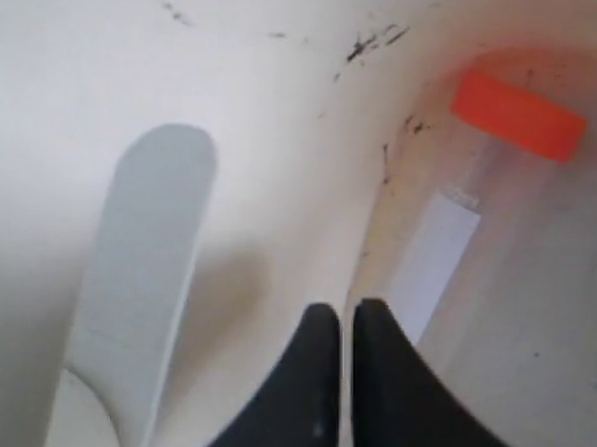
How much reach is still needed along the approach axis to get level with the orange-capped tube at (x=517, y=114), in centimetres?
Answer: around 6.6 centimetres
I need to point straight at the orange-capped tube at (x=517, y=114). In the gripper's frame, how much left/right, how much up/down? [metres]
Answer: right: 0.047 metres, up: 0.026 metres
